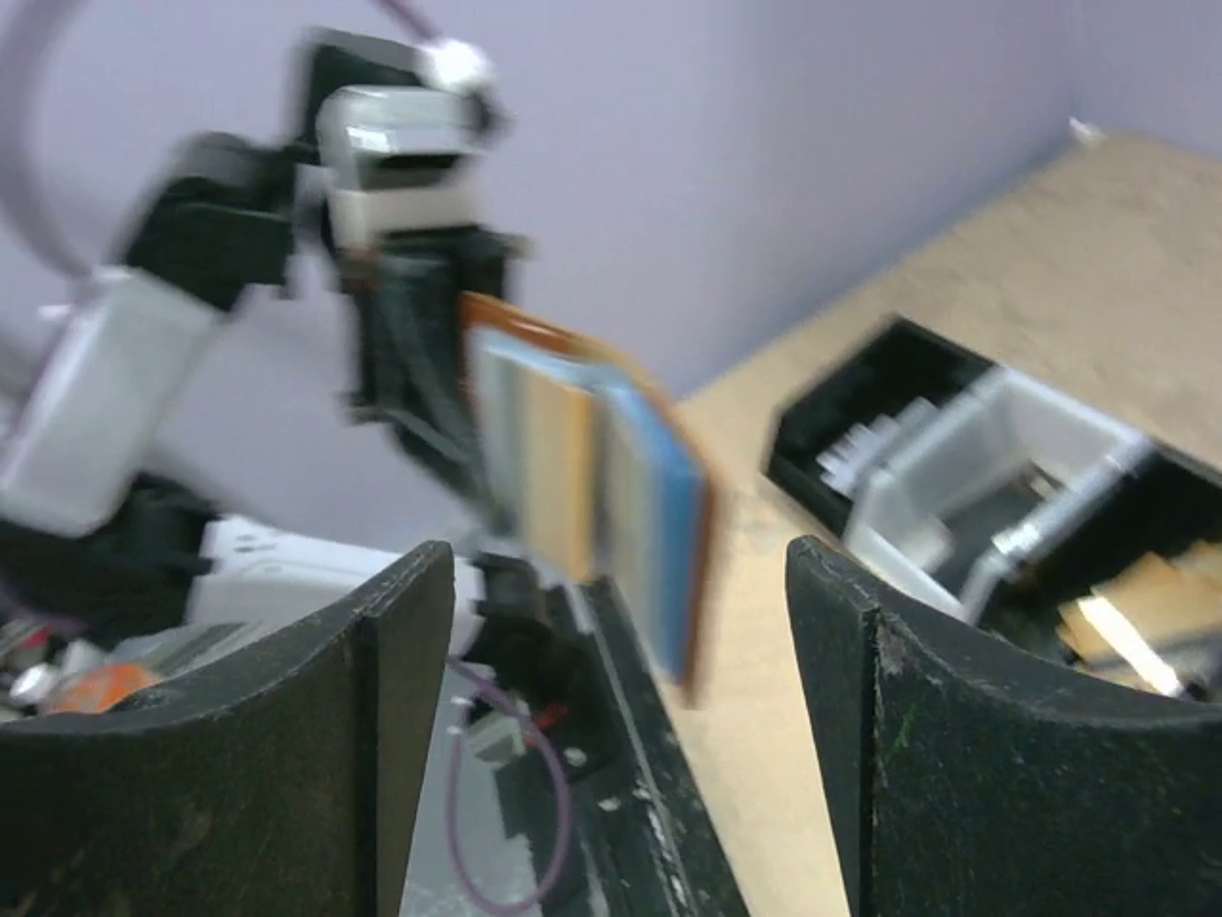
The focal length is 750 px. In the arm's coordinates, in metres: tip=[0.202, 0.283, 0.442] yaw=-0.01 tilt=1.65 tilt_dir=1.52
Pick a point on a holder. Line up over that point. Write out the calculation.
Holder: at (592, 497)
Going straight down, the gripper lands: below the picture
Error right in the picture ≈ -0.051 m
Error up in the picture ≈ 0.093 m
Picture right, in the arm's axes = (cos(yaw), sin(yaw)) = (cos(-0.01), sin(-0.01)) = (1.000, -0.010)
Picture up, in the arm's axes = (-sin(yaw), cos(yaw)) = (0.010, 1.000)
Move = error right × picture right + error up × picture up = -0.051 × (1.000, -0.010) + 0.093 × (0.010, 1.000) = (-0.050, 0.094) m
New position = tip + move = (0.202, 0.283) + (-0.050, 0.094) = (0.152, 0.377) m
Length of the move = √((-0.050)² + 0.094²) = 0.106 m
Lined up to begin with (within 0.02 m)? 0.106 ≥ 0.02, so no
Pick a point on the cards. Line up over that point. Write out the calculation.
Cards: at (564, 469)
Going straight down, the gripper lands: below the picture
Error right in the picture ≈ -0.056 m
Error up in the picture ≈ 0.099 m
Picture right, in the arm's axes = (cos(yaw), sin(yaw)) = (cos(-0.01), sin(-0.01)) = (1.000, -0.010)
Picture up, in the arm's axes = (-sin(yaw), cos(yaw)) = (0.010, 1.000)
Move = error right × picture right + error up × picture up = -0.056 × (1.000, -0.010) + 0.099 × (0.010, 1.000) = (-0.055, 0.100) m
New position = tip + move = (0.202, 0.283) + (-0.055, 0.100) = (0.147, 0.383) m
Length of the move = √((-0.055)² + 0.100²) = 0.114 m
Lined up to begin with (within 0.02 m)? 0.114 ≥ 0.02, so no
